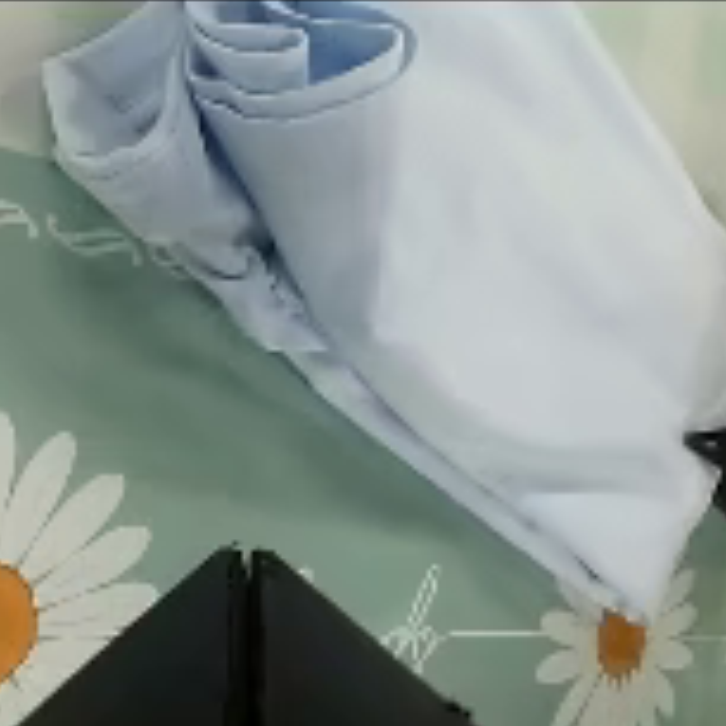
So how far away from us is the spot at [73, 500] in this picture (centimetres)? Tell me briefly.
From where the picture was taken, the spot at [73, 500] is about 32.2 centimetres away.
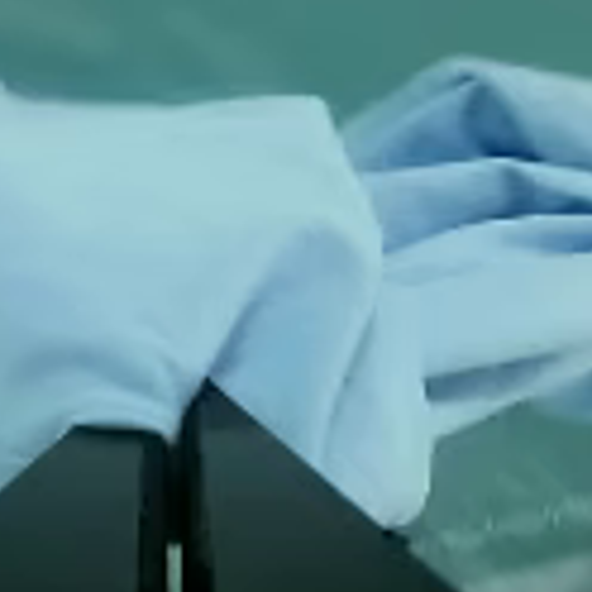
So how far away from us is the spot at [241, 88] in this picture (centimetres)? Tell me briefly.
From where the picture was taken, the spot at [241, 88] is about 36.6 centimetres away.
